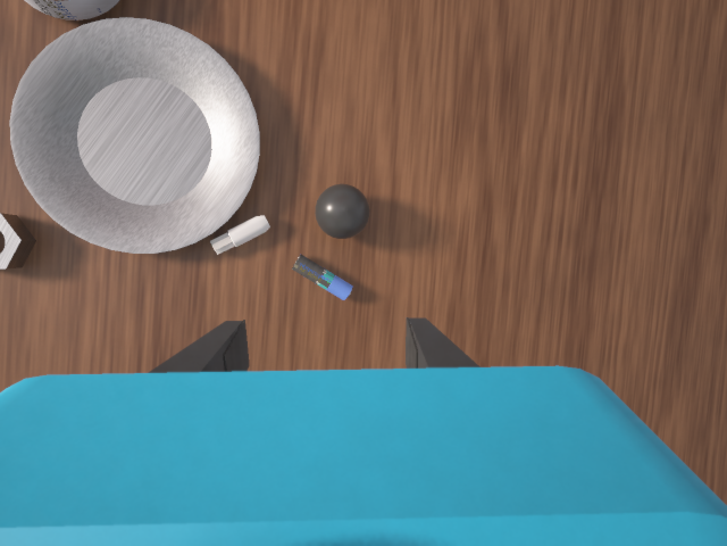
jaw alignment to the ball: right by 0.1 centimetres, up by 1.2 centimetres
distance, fingertips to the battery: 20.9 centimetres
the plug approach-axis distance ahead of gripper: 20.2 centimetres
wrist image vertical delta from the gripper axis to the plate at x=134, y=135: up by 6.4 centimetres
lateral move to align with the plate: left by 15.5 centimetres
the point at x=532, y=164 target offset from the fingertips: right by 16.9 centimetres, up by 4.0 centimetres, forward by 27.2 centimetres
move to the point at x=351, y=26 in tool frame: right by 0.8 centimetres, up by 14.9 centimetres, forward by 27.3 centimetres
remaining fingertip advance to the plate: 21.8 centimetres
